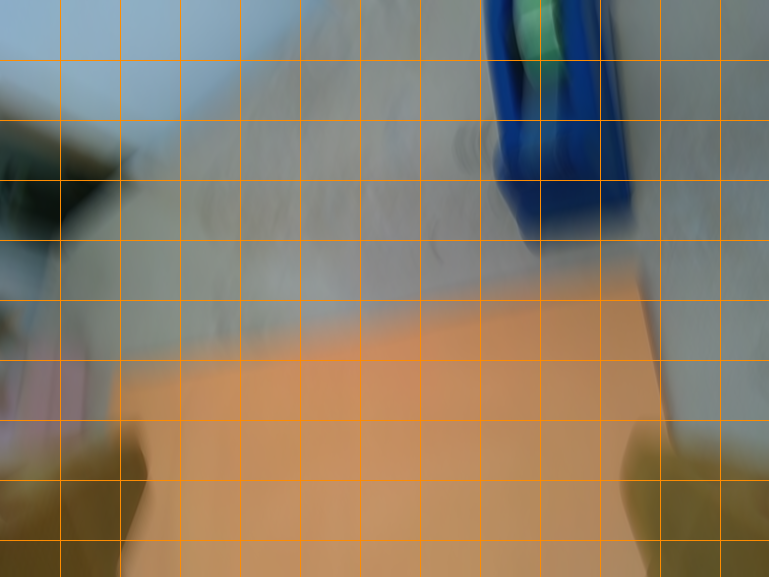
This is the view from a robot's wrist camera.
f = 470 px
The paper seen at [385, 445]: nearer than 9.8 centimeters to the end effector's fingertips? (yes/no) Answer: no
